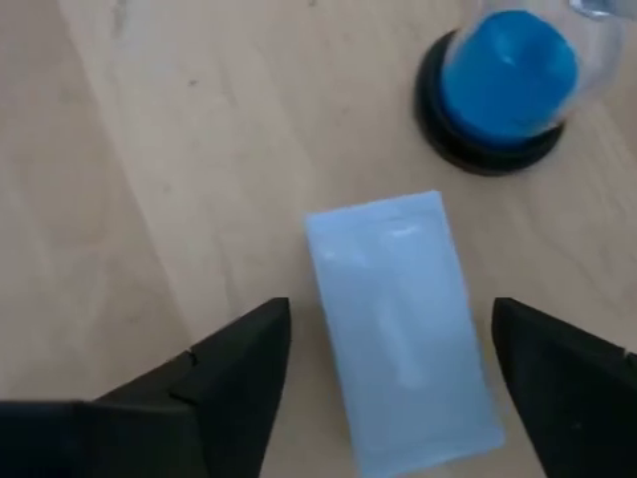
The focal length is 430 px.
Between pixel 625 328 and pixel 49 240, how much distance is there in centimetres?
15.8

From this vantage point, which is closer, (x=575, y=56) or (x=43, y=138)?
(x=575, y=56)

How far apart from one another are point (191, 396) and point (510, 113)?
96 millimetres

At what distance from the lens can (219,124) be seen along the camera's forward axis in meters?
0.121

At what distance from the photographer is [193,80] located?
0.403ft

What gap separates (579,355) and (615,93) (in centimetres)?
10.2

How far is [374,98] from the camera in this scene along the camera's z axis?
0.124m

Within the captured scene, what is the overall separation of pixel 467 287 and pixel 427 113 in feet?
0.162

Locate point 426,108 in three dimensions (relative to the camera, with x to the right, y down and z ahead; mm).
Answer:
(30, -36, 118)

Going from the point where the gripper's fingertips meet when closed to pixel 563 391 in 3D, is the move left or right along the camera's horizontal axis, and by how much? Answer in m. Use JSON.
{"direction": "right", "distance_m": 0.024}

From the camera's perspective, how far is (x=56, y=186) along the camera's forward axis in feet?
0.381

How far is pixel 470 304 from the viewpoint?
115 millimetres

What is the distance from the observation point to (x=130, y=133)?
0.119m

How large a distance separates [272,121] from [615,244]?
10.6 centimetres

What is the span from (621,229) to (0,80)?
0.179 meters

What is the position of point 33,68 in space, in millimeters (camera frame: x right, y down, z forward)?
(-77, -46, 121)

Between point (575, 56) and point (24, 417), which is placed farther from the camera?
point (575, 56)

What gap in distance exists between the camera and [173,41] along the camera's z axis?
0.125 metres

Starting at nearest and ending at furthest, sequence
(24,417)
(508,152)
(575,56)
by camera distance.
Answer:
(24,417) < (575,56) < (508,152)

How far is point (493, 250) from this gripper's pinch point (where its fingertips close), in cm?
3.6

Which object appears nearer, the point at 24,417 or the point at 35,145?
the point at 24,417

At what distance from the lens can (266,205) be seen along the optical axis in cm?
11.8

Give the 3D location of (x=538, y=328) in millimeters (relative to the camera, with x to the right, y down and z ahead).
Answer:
(42, 17, 80)

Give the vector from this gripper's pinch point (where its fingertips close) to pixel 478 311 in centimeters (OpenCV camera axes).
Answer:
(2.5, 0.1, 0.7)

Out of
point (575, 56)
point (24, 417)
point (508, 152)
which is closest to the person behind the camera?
point (24, 417)

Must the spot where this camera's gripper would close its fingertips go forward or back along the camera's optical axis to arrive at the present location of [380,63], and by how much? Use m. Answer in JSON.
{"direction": "forward", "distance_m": 0.019}

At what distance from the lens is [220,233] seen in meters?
0.116
